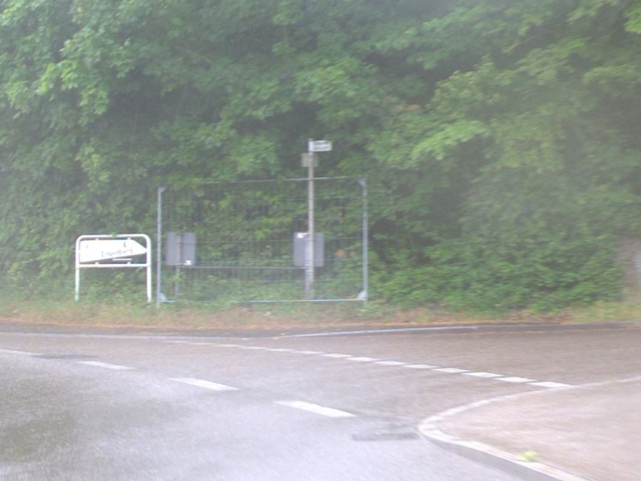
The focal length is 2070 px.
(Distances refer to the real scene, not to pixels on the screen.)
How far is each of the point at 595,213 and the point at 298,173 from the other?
452cm

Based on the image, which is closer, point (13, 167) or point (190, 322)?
point (190, 322)

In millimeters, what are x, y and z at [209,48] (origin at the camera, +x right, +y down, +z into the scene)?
(-1672, -2862, 31118)

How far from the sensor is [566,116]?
2893 centimetres

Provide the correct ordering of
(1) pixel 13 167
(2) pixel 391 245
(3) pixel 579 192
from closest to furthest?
(3) pixel 579 192
(2) pixel 391 245
(1) pixel 13 167

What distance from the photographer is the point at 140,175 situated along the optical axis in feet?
105

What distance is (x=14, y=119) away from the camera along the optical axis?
109 ft

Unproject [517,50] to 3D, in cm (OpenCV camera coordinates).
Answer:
(292, -280, 3079)

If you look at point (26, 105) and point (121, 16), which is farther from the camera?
point (26, 105)

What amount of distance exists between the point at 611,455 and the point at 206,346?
12.7 meters

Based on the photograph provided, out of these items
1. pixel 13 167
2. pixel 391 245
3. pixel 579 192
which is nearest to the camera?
pixel 579 192

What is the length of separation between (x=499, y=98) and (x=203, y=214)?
542 cm

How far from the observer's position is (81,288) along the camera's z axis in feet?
108

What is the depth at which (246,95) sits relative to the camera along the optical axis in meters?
30.5

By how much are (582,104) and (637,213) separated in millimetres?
1703

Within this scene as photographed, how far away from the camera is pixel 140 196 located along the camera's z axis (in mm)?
32288

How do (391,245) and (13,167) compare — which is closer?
(391,245)

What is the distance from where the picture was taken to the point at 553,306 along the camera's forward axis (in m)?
29.2

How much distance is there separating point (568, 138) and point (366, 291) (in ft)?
12.8

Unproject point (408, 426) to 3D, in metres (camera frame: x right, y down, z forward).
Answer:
(0.69, 1.45, 16.21)

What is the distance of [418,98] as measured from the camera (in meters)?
30.0

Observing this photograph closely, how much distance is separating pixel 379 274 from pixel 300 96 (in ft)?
9.30

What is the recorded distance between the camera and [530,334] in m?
26.9
